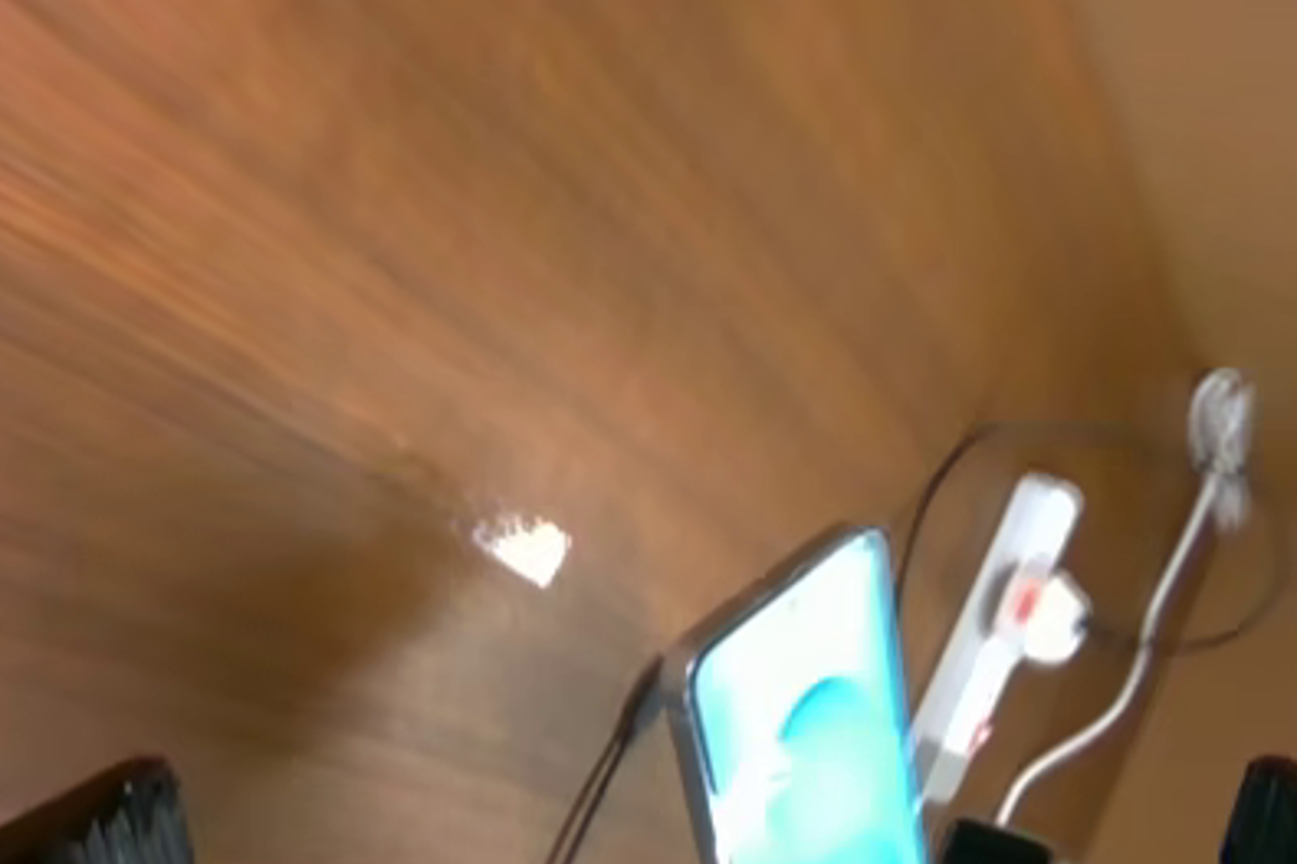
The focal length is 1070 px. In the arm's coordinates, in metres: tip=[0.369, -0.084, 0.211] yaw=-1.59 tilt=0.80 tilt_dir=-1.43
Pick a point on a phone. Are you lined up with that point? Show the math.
Phone: at (783, 678)
Spot straight below the gripper: (3, 340)
Offset right in the picture ≈ 0.089 m
Offset up in the picture ≈ -0.057 m
Picture right, in the arm's axes = (cos(yaw), sin(yaw)) = (cos(-1.59), sin(-1.59)) = (-0.019, -1.000)
Picture up, in the arm's axes = (-sin(yaw), cos(yaw)) = (1.000, -0.019)
Move = offset right × picture right + offset up × picture up = 0.089 × (-0.019, -1.000) + (-0.057) × (1.000, -0.019) = (-0.059, -0.088) m
Goal = tip + move = (0.369, -0.084) + (-0.059, -0.088) = (0.310, -0.172) m
Length of the move = √((-0.059)² + (-0.088)²) = 0.106 m
Lined up (within 0.02 m)? 0.106 ≥ 0.02, so no
